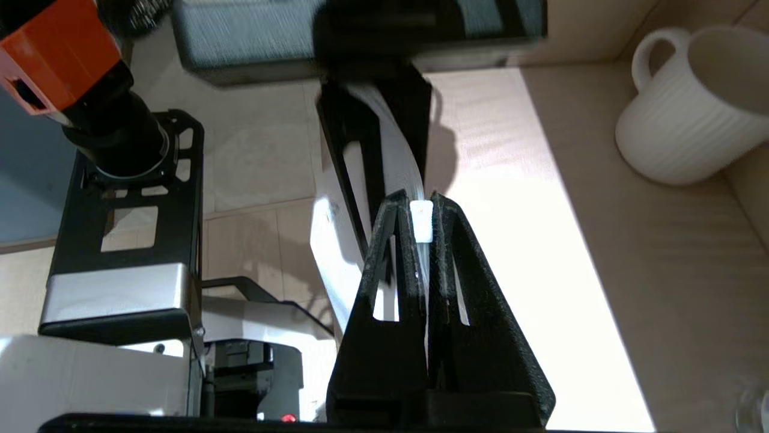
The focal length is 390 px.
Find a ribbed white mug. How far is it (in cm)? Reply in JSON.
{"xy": [691, 108], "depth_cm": 27.6}
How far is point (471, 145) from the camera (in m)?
0.352
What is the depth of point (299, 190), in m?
1.223
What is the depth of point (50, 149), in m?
0.889
